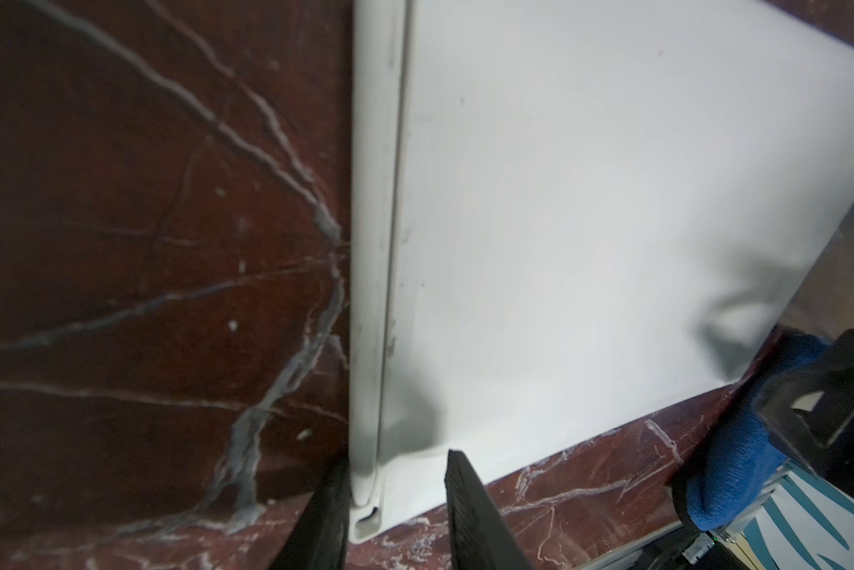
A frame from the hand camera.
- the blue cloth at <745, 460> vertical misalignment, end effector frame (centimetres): down by 10.8
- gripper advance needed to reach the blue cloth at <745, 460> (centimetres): 7.8
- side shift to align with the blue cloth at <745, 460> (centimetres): right by 23.4
